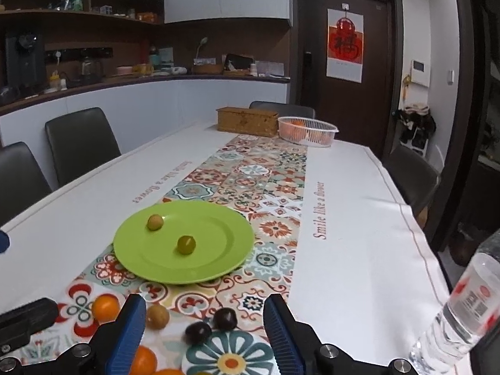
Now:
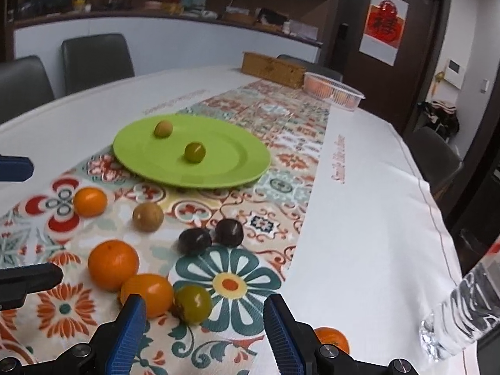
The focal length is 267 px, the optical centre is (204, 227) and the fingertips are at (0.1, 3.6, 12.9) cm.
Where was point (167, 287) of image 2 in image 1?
out of view
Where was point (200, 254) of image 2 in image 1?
[204, 342]
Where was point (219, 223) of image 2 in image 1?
[216, 312]
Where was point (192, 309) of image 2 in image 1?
out of view
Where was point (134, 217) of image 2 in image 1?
[145, 320]
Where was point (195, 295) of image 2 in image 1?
out of view
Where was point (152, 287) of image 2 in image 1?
out of view
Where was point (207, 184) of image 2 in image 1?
[202, 278]
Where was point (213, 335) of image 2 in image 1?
out of view
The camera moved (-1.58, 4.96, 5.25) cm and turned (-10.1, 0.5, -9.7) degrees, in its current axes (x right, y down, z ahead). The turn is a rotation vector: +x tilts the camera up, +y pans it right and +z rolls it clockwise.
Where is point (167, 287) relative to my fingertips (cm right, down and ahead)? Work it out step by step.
Match in image 1: out of view, so can't triangulate
Depth ≈ 18.4 cm
Right of the camera ≈ -2.6 cm
Down from the camera ≈ 4.3 cm
From the fingertips = (right, down, depth) − fingertips = (-2.6, 4.3, 18.4) − (0.1, 3.6, 12.9) = (-2.7, 0.7, 5.5) cm
Between the fingers? no
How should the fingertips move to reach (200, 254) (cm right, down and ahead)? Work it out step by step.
Match in image 1: (204, 342)
Lens distortion: too large to triangulate
Depth ≈ 23.2 cm
Right of the camera = (x − centre x) × depth ÷ focal length = (200 − 204) × 23.2 ÷ 267 = -0.3 cm
Down from the camera = (y − centre y) × depth ÷ focal length = (254 − 227) × 23.2 ÷ 267 = 2.3 cm
From the fingertips = (right, down, depth) − fingertips = (-0.3, 2.3, 23.2) − (0.1, 3.6, 12.9) = (-0.4, -1.3, 10.3) cm
Between the fingers? no
